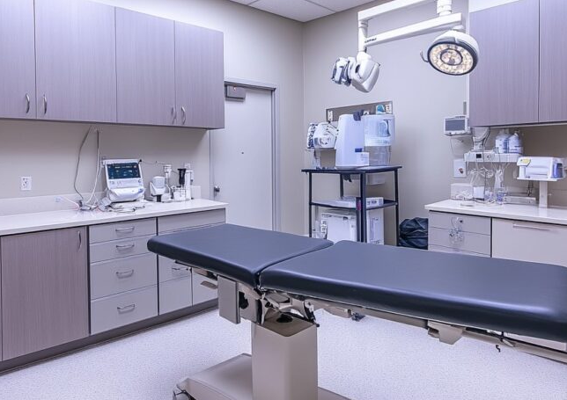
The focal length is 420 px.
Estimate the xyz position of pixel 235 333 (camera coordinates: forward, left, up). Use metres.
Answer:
(3.20, 0.34, -0.96)

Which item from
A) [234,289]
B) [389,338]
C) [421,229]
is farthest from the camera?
[421,229]

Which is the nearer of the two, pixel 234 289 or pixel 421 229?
pixel 234 289

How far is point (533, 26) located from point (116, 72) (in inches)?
117

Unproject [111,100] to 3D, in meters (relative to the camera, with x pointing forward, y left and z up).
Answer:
(3.12, 1.26, 0.74)

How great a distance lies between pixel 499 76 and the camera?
288cm

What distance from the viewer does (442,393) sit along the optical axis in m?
2.34

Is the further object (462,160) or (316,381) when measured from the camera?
(462,160)

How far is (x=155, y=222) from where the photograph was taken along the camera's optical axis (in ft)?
10.4

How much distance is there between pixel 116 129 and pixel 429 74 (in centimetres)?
276

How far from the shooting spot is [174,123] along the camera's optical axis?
3.46m

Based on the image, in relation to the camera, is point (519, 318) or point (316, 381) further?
point (316, 381)

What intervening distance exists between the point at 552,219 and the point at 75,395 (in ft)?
9.59

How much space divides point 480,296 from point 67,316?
257 cm

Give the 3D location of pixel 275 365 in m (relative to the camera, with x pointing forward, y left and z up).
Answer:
(1.84, 0.03, -0.69)

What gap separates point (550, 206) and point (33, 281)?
3510mm

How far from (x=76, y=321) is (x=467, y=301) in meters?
2.56

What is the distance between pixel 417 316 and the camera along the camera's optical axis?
4.09ft

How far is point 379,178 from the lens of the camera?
3.97 meters

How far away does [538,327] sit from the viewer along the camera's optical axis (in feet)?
3.44

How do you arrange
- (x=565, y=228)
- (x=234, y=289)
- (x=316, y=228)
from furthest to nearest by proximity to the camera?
(x=316, y=228) > (x=565, y=228) > (x=234, y=289)

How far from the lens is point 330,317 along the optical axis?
3.42 metres

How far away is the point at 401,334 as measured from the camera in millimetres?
3097
